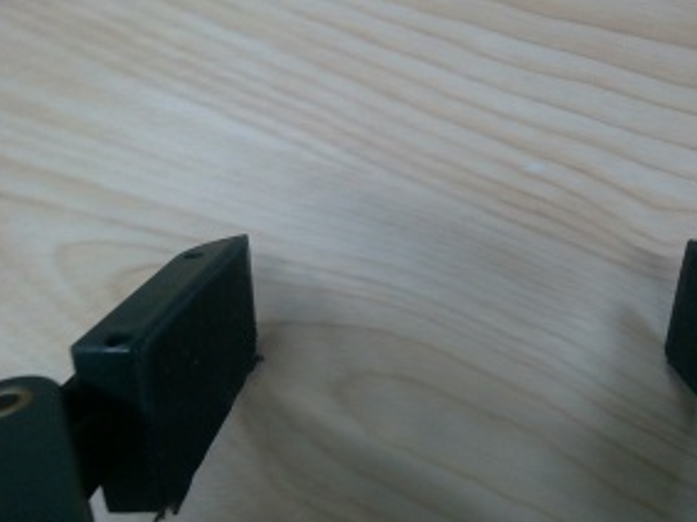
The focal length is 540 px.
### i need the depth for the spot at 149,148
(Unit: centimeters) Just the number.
13.0

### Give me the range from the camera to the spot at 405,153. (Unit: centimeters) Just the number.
12.3

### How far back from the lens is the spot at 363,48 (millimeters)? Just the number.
139

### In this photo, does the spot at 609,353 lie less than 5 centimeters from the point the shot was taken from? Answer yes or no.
No

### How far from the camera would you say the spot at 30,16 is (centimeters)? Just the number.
15.5

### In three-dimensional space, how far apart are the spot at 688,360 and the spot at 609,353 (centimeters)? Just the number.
1.4

